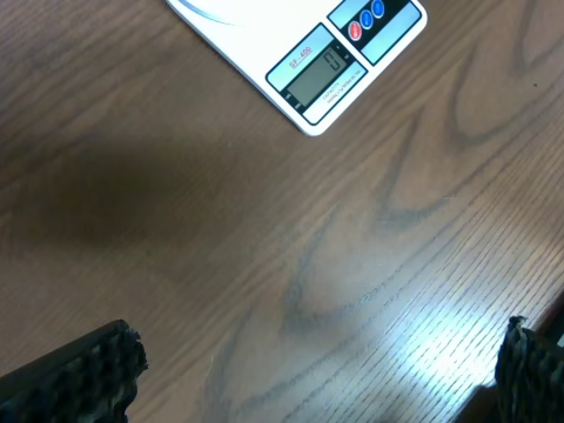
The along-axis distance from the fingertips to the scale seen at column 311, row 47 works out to 0.261m.
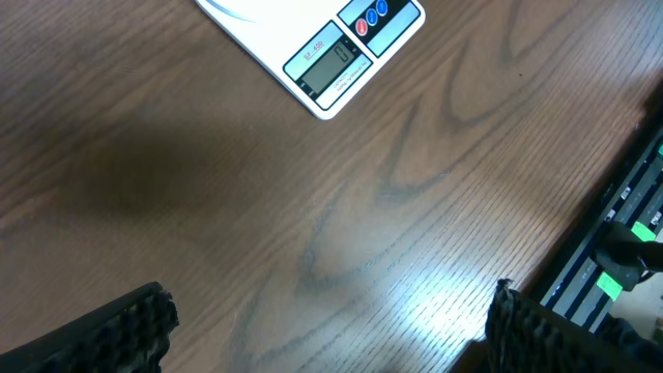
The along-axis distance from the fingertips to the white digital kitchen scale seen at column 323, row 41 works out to 0.261m.
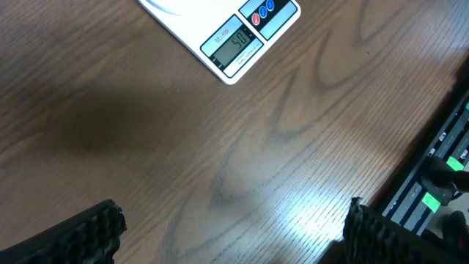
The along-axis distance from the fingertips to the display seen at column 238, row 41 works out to 0.257m.
